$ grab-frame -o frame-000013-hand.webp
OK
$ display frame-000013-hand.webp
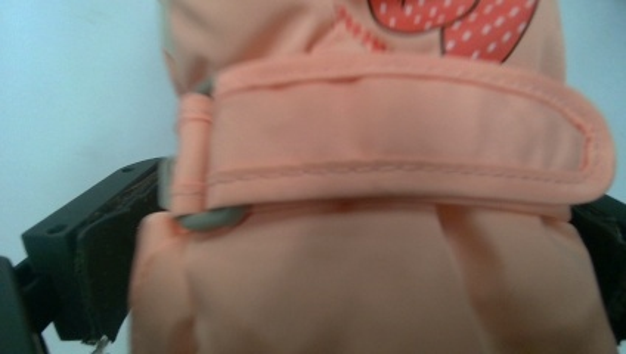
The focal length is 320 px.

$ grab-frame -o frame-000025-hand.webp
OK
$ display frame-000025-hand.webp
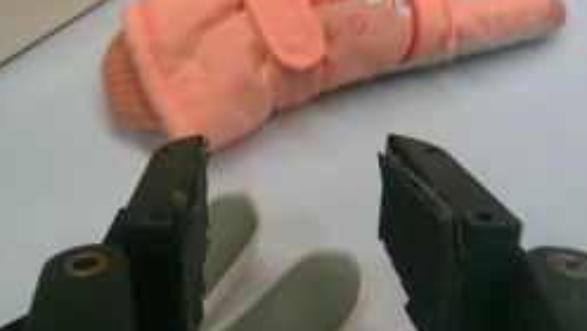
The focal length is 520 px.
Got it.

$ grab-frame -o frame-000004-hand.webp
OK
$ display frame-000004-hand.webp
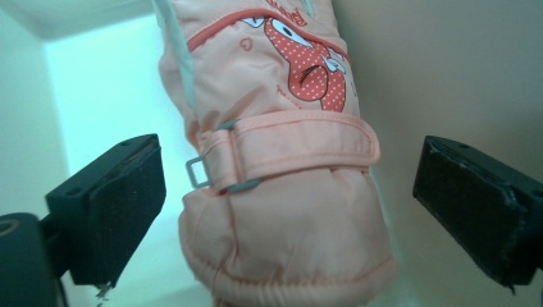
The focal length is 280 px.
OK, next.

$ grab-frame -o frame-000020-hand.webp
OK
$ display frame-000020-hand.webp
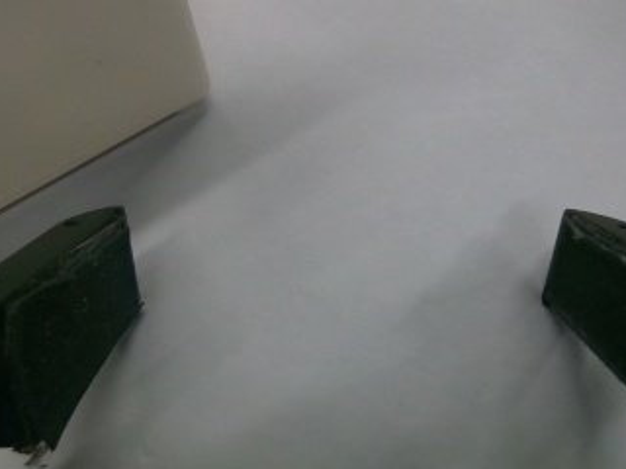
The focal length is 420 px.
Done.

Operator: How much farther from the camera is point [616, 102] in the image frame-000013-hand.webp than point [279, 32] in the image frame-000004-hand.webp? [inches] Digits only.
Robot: 1.9
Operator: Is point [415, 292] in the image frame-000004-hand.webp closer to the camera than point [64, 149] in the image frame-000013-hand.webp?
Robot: no
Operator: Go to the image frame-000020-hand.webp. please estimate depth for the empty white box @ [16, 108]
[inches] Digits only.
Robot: 3.3
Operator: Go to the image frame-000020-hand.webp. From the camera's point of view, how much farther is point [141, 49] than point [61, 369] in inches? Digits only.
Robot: 1.3
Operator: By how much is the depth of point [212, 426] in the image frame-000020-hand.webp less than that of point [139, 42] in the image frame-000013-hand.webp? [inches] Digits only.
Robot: 2.6
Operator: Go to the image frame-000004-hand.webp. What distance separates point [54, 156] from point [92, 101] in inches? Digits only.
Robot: 1.8
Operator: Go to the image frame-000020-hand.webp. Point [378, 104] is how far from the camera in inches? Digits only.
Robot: 4.6
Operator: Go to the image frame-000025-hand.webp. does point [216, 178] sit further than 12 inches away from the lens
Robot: no
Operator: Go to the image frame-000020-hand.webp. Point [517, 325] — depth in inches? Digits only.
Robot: 3.7
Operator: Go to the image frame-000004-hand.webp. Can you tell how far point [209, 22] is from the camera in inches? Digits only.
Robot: 4.3
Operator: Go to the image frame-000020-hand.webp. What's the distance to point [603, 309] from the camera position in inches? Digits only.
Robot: 2.8
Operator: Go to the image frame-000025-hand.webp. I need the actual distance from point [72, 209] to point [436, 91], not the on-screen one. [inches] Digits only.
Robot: 6.3
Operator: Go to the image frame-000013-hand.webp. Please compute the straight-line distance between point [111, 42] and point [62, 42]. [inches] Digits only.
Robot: 0.8
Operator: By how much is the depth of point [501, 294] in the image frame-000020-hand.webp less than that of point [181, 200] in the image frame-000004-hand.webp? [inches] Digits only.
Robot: 3.5
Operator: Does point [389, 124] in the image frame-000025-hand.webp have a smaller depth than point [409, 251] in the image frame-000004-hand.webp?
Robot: no
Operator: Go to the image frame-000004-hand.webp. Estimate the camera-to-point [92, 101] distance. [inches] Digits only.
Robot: 7.7
